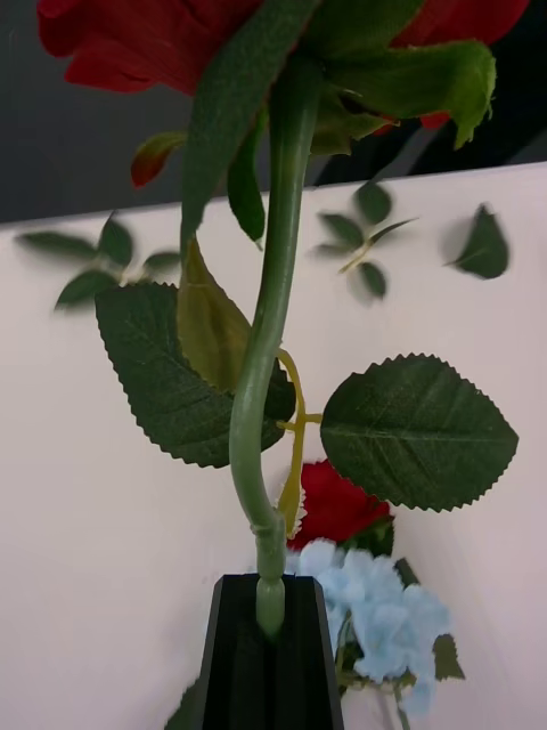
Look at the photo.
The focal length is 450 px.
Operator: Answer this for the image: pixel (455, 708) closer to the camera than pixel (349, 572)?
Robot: No.
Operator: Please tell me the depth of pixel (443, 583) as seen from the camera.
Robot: 393 millimetres.
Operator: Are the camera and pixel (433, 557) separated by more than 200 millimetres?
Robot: Yes.
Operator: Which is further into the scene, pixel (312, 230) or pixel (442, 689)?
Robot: Pixel (312, 230).
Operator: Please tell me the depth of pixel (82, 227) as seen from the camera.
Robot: 423 millimetres.
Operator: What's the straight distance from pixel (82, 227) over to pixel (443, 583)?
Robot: 466 millimetres.
